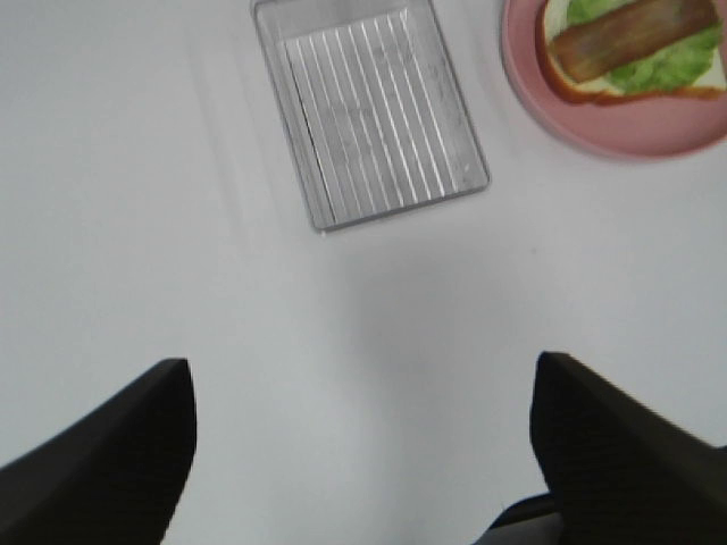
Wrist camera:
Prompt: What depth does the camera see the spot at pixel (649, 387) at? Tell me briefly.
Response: The range from the camera to the spot at pixel (649, 387) is 414 millimeters.

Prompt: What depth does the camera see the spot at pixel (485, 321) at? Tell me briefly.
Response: The range from the camera to the spot at pixel (485, 321) is 425 millimeters.

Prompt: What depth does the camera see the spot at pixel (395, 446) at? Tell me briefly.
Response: The range from the camera to the spot at pixel (395, 446) is 411 millimeters.

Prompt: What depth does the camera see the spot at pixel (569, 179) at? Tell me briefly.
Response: The range from the camera to the spot at pixel (569, 179) is 443 millimeters.

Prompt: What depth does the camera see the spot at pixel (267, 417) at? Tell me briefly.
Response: The range from the camera to the spot at pixel (267, 417) is 416 millimeters.

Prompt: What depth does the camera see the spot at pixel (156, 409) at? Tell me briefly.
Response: The range from the camera to the spot at pixel (156, 409) is 99 millimeters.

